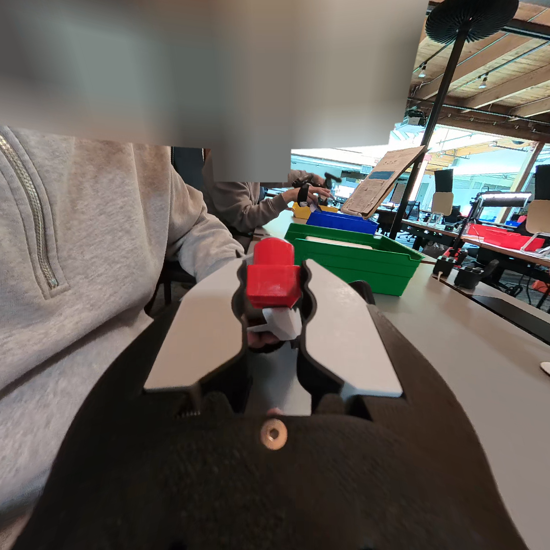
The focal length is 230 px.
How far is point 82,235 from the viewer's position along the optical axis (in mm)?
209

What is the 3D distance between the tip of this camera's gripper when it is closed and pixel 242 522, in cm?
11.7

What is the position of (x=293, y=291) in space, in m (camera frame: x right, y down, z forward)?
(0.011, 0.009, 0.134)

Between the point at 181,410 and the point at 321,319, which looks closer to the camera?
the point at 181,410

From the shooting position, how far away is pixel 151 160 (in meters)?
0.302

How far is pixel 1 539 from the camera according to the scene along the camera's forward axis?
0.132m

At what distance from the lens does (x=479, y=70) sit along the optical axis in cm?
411.7

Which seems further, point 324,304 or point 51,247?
point 51,247

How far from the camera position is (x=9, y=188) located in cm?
14.5

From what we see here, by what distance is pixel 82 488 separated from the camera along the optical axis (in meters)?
0.045

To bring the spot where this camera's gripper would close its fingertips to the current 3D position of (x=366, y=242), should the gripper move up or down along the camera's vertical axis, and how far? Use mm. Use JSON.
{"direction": "up", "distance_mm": 88}

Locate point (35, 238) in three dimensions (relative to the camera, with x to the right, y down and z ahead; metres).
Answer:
(-0.171, -0.026, 0.164)

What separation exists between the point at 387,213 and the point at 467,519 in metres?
4.797

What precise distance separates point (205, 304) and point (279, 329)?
0.334ft

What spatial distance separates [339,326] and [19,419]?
218 millimetres

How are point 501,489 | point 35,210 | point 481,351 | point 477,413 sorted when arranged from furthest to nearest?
point 481,351 > point 477,413 > point 501,489 > point 35,210

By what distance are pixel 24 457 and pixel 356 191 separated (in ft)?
5.302

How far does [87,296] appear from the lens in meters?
0.200

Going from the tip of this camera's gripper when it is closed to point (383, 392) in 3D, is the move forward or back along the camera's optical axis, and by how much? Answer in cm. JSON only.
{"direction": "back", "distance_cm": 8.2}

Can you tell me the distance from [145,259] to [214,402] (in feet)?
0.819

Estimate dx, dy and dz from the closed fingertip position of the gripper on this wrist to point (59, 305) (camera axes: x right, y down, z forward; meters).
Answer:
(-0.170, 0.031, 0.037)

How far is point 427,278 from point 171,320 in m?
0.791

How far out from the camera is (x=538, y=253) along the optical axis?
64.44 inches

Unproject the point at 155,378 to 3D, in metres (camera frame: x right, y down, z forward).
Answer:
(-0.034, 0.029, 0.065)

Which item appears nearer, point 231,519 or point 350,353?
point 231,519

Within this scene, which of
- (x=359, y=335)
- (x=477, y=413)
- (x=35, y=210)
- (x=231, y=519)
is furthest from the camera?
(x=477, y=413)

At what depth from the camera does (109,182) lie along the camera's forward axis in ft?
0.768
